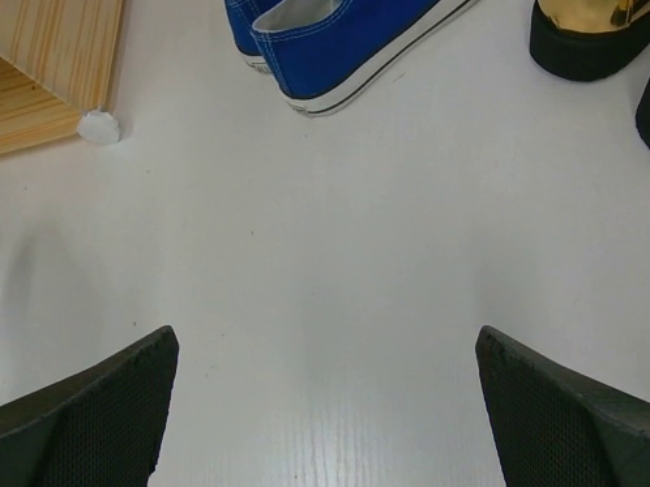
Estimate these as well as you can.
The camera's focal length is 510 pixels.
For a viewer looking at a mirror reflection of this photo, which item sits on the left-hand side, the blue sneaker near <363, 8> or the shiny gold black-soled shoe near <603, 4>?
the shiny gold black-soled shoe
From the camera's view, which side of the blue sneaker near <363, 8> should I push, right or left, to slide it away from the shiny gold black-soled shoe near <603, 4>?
right
